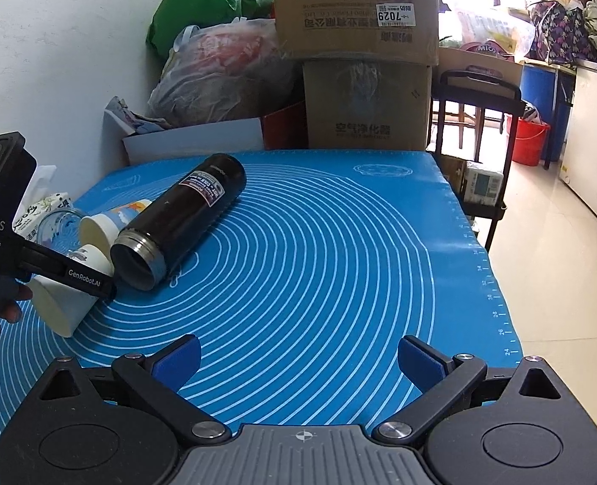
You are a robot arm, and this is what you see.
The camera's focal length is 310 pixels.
(1) Please tell me whether pixel <76, 106> or pixel <321, 8> is farther from the camera.
Solution: Pixel <76, 106>.
(2) camera to pixel <232, 421> longer than camera to pixel <415, 81>? (Y/N)
Solution: N.
(3) Pixel <76, 106> and pixel <321, 8>: distance in inches?
Solution: 21.0 inches.
(4) how far pixel <108, 187> from pixel <459, 235>
(in inches)
Solution: 24.9 inches.
(5) Pick the farther one: pixel <396, 306> or pixel <459, 235>.
Solution: Pixel <459, 235>.
(6) So how far away from us is pixel <108, 187> in this picture in inches?
Solution: 22.4 inches.
(7) Pixel <396, 306> is how far from pixel <415, 81> in inches?
Solution: 18.4 inches.
